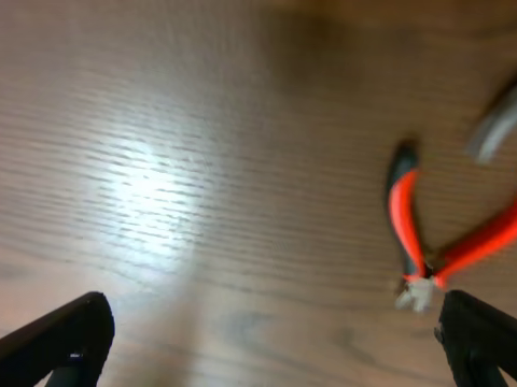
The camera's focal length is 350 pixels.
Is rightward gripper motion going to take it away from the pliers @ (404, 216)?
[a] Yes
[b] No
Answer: [b] No
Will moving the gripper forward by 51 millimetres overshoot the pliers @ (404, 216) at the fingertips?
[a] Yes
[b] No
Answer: [b] No
